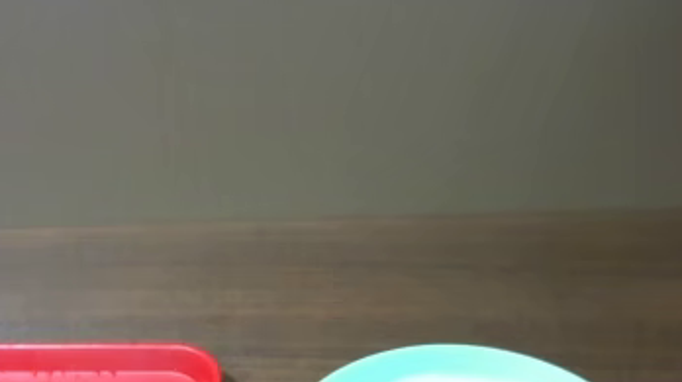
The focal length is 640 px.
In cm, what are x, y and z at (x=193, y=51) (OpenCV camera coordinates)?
(-13.4, -12.5, 58.2)

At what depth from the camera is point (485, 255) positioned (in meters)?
0.528

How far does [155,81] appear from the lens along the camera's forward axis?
1.959ft

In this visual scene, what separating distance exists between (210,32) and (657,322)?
42.8 cm

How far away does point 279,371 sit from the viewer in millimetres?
408

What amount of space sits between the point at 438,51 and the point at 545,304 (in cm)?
23.4

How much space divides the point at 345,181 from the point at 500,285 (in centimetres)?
19.2

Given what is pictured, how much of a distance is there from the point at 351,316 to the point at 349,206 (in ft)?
0.587

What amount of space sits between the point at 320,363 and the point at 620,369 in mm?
187

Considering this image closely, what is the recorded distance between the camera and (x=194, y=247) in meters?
0.589

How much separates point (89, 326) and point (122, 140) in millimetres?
215

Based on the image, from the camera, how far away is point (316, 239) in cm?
58.1

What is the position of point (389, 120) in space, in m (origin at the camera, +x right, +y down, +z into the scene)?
(0.044, -0.063, 0.585)

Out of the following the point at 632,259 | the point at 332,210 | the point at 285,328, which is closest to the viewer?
the point at 285,328

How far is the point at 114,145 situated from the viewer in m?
0.628

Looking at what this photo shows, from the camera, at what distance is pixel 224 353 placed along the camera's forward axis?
1.407ft

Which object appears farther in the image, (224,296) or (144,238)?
(144,238)

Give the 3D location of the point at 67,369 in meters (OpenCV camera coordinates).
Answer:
(-0.184, 0.120, 0.419)

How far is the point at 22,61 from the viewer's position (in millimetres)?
605

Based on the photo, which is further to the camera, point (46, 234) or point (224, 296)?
point (46, 234)

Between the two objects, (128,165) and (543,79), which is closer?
(543,79)

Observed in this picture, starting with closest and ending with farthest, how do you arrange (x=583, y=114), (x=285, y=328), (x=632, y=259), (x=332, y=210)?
(x=285, y=328) → (x=632, y=259) → (x=583, y=114) → (x=332, y=210)

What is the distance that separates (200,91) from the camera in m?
0.595
